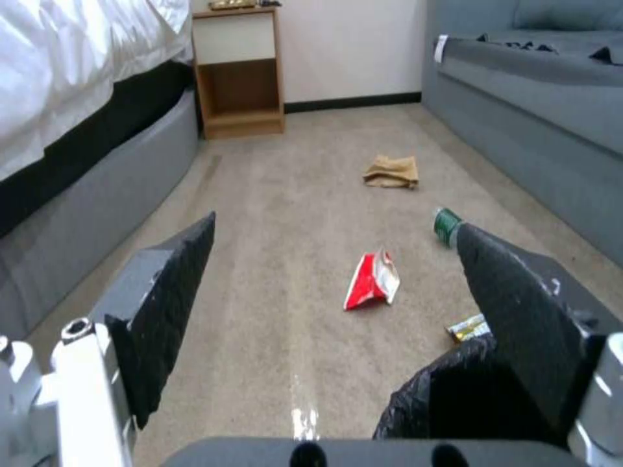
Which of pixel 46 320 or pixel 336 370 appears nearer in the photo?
pixel 336 370

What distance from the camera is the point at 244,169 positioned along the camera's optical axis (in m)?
1.287

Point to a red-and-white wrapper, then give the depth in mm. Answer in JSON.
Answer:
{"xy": [372, 281], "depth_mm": 685}

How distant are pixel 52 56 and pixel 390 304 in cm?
77.3

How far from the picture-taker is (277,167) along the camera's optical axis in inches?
50.86

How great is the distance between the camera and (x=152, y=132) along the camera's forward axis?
41.48 inches

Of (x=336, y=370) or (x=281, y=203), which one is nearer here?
(x=336, y=370)

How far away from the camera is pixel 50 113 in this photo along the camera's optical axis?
60.8cm

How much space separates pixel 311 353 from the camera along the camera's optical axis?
60.8 centimetres

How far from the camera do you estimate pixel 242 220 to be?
0.991 meters

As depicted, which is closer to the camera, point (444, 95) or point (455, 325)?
point (455, 325)

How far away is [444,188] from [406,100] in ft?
3.220

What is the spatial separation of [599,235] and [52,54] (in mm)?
1233

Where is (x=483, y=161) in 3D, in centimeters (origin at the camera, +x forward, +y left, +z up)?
(121.9, -65.6, 20.6)

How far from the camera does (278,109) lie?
170.6 cm

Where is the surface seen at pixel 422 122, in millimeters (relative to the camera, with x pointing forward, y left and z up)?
(1630, -560, 422)

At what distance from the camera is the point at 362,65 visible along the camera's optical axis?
72.41 inches

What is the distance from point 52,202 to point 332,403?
68.1 centimetres
